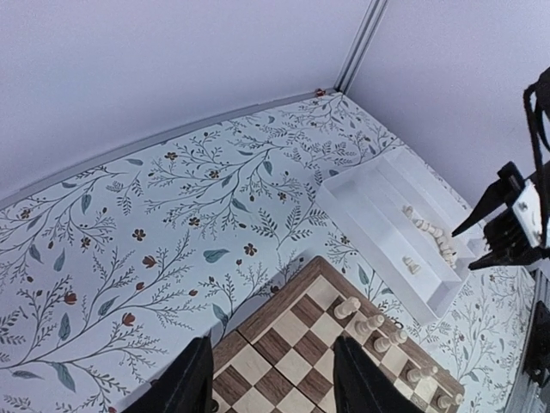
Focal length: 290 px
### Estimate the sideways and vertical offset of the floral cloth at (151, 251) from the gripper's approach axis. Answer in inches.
left: 5.8 in / down: 4.3 in

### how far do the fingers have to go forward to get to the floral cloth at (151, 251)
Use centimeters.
20.9 cm

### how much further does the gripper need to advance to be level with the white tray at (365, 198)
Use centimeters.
37.6 cm

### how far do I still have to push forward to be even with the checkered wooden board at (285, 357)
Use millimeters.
113 mm

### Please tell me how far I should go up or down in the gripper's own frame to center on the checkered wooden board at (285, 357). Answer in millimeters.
down: 171 mm

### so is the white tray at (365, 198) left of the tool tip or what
no

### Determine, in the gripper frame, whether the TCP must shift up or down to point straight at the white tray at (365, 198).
down

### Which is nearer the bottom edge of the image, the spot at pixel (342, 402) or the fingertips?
the spot at pixel (342, 402)

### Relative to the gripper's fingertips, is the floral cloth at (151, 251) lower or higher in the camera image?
higher

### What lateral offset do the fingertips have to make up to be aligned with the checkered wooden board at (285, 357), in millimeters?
right: 12 mm

